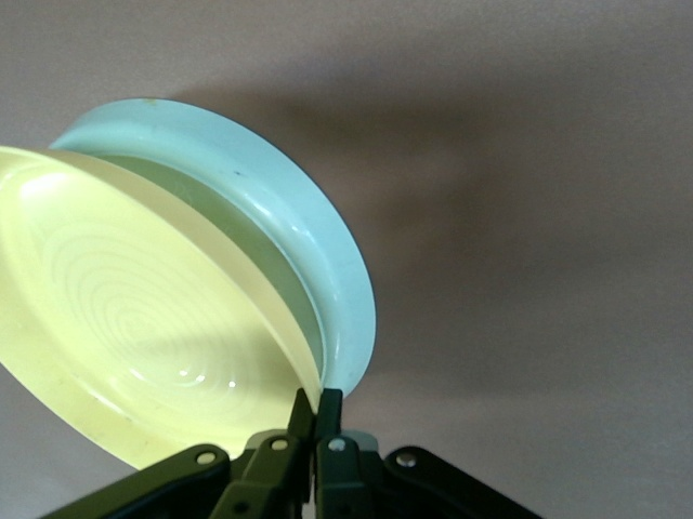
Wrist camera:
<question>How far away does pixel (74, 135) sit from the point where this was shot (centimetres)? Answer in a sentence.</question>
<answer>The camera depth at pixel (74, 135) is 14.2 centimeters.</answer>
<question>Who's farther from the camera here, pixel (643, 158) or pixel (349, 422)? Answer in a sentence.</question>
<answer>Of pixel (643, 158) and pixel (349, 422), the camera is farther from pixel (349, 422).</answer>
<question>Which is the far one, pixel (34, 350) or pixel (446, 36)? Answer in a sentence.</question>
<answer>Comparing pixel (446, 36) and pixel (34, 350), the more distant object is pixel (34, 350).</answer>
